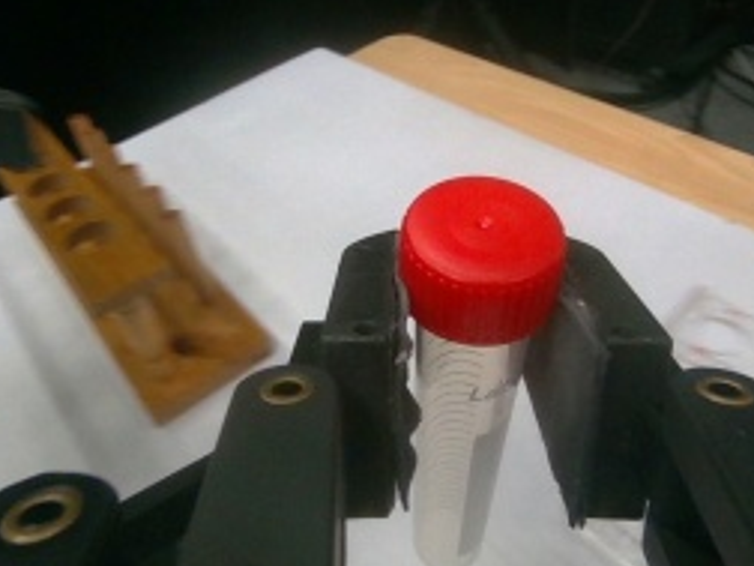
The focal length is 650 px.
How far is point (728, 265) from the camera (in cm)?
34.7
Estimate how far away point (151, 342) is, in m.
0.300
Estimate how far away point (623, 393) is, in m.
0.071
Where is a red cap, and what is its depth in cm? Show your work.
Location: (480, 232)
Edge pixels: (399, 260), (564, 260)
Size in pixels = 564 − 399 = 165 px
True size ≈ 2.0 cm
Distance from the camera = focal length × true size / size in pixels = 650 × 2.0 / 165 = 7.9 cm
